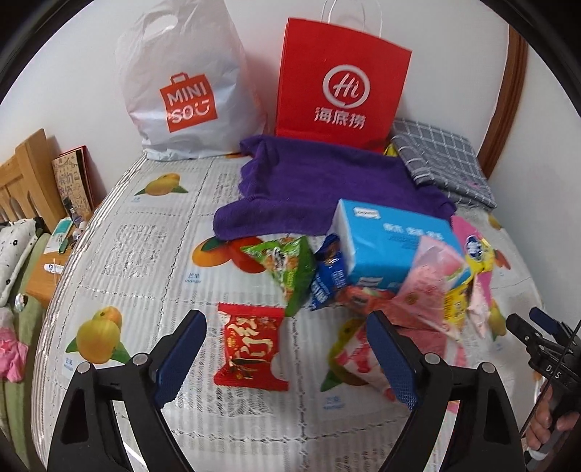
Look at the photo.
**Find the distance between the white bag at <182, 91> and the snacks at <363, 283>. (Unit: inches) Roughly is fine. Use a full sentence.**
The Euclidean distance from the white bag at <182, 91> to the snacks at <363, 283> measures 15 in.

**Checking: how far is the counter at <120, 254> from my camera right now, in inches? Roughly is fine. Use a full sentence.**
The camera is separated from the counter at <120, 254> by 8 in.

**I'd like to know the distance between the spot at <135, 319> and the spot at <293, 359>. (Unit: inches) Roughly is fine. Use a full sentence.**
Going straight from the spot at <135, 319> to the spot at <293, 359> covers 6 in.

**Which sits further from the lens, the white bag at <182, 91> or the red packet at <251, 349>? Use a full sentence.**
Depth comparison of the red packet at <251, 349> and the white bag at <182, 91>: the farther is the white bag.

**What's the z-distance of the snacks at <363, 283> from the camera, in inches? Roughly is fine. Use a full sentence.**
From the viewpoint of this photo, the snacks at <363, 283> are 7 in away.

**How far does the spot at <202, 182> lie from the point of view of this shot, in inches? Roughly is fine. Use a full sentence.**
The spot at <202, 182> lies at roughly 12 in from the camera.

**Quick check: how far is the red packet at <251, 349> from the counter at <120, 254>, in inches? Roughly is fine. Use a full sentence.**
distance from the red packet at <251, 349> to the counter at <120, 254> is roughly 8 in

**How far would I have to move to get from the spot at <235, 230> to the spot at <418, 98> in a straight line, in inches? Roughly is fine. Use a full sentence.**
The straight-line distance between the spot at <235, 230> and the spot at <418, 98> is 22 in.

